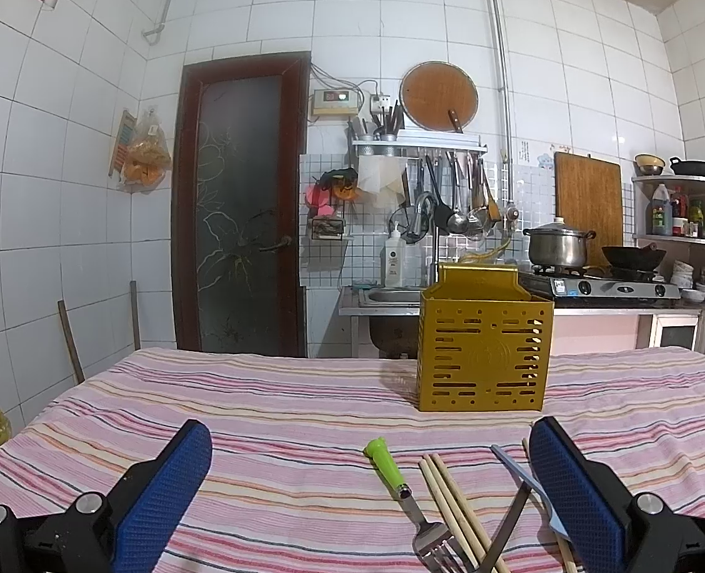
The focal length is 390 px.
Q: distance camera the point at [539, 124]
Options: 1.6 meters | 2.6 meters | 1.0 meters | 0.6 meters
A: 1.6 meters
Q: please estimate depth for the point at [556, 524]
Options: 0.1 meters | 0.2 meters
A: 0.2 meters
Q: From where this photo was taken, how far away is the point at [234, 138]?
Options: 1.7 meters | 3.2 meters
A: 1.7 meters
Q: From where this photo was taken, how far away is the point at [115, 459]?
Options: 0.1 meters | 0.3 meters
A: 0.3 meters
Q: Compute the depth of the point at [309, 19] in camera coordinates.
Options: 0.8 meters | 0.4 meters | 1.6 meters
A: 1.6 meters
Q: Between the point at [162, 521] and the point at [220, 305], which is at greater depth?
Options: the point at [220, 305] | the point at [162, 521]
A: the point at [220, 305]
